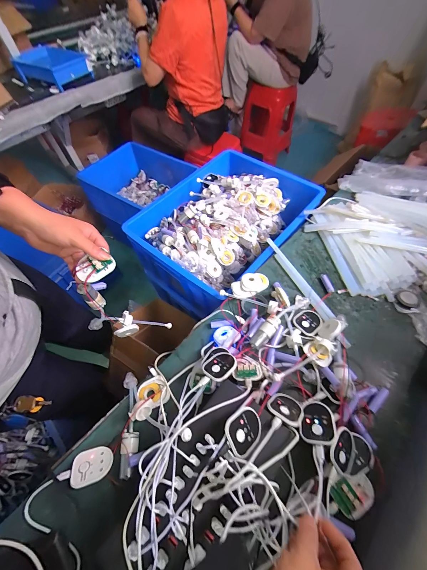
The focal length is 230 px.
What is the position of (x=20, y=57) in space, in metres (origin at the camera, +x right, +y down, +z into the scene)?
(-1.008, -1.184, 1.218)

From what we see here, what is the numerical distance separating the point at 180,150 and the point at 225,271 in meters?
1.065

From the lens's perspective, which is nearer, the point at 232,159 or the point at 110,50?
the point at 232,159

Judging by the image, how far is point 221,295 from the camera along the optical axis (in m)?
0.559

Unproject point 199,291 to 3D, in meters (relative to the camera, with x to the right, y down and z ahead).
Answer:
(-0.040, 0.018, 0.640)

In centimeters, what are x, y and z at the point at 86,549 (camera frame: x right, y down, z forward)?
(-17.5, 36.4, 32.2)

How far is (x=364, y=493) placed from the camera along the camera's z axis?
1.116 ft

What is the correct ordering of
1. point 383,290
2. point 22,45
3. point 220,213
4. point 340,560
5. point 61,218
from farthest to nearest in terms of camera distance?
point 22,45 > point 220,213 > point 383,290 > point 61,218 > point 340,560

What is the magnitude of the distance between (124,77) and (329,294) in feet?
4.854

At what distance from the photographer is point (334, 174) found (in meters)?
1.353

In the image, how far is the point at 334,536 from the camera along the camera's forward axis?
0.229m

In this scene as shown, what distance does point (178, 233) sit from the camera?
0.703 metres

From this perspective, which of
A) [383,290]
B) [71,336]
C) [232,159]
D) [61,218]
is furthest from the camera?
[71,336]

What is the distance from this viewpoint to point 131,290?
1582mm

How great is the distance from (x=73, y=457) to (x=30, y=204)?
391 mm

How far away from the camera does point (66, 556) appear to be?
1.024ft

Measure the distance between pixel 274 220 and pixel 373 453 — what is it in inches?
28.73

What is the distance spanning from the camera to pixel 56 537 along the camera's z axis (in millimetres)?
321

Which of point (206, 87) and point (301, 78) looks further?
point (301, 78)

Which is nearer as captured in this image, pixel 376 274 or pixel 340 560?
pixel 340 560

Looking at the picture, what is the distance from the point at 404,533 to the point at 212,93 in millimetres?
1698

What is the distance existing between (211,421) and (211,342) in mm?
168

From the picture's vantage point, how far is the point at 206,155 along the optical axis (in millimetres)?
1462
